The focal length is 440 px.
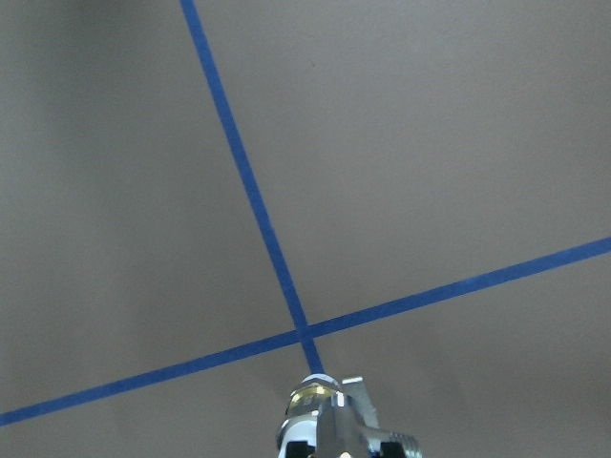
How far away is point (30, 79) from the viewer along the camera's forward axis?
0.352 metres

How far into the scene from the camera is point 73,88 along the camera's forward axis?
1.139 ft

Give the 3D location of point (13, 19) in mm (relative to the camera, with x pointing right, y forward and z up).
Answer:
(-235, 352, 167)

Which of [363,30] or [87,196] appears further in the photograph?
[87,196]

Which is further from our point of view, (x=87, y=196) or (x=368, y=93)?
(x=87, y=196)

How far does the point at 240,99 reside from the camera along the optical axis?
33.0 centimetres

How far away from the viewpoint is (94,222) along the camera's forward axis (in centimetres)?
34.9

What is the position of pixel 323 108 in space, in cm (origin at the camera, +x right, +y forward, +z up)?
(1.3, 32.2, 8.7)

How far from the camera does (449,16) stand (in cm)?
30.8

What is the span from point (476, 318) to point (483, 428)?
0.081 m

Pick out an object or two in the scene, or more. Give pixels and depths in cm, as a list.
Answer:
- blue tape crossing (303,332): 33.0 cm

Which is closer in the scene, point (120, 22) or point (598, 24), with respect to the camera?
point (598, 24)

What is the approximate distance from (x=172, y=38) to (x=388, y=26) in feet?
0.530

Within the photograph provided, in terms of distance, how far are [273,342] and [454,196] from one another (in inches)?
6.74

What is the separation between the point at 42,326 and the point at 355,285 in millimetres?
257

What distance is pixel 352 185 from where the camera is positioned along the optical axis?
0.321 metres

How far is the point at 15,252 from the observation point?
0.359 meters

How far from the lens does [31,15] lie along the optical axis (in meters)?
0.350
